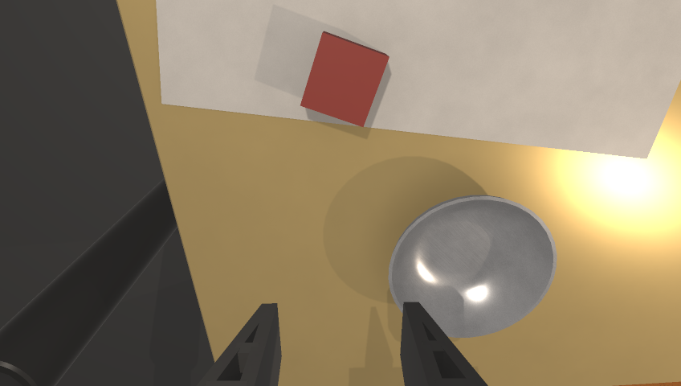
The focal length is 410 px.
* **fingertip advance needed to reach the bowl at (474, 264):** 0.261 m
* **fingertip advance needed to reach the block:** 0.238 m
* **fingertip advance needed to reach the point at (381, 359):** 0.266 m
